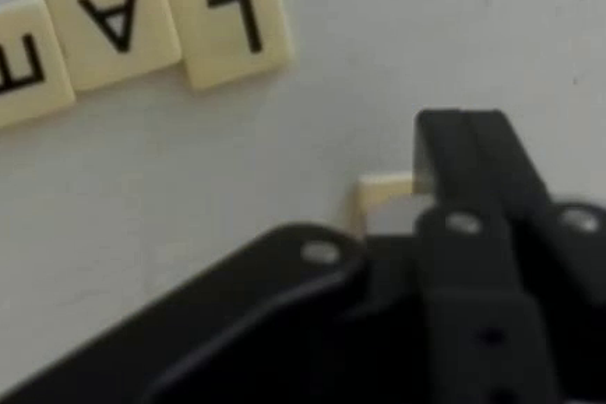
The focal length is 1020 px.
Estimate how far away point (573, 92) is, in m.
0.199
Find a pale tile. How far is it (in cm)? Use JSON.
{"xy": [231, 21], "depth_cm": 17.3}
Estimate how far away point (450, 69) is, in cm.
19.0
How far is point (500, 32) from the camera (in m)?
0.192
